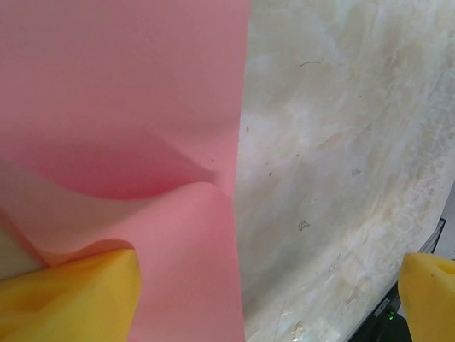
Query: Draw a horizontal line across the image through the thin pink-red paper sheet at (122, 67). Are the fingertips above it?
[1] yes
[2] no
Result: 2
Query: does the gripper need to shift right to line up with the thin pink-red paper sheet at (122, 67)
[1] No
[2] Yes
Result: 1
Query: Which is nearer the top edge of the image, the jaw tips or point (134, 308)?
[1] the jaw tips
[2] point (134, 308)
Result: 1
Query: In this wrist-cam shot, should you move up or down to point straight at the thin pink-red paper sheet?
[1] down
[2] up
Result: 2
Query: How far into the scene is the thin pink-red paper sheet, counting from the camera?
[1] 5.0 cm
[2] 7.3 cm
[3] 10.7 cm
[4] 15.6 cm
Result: 2
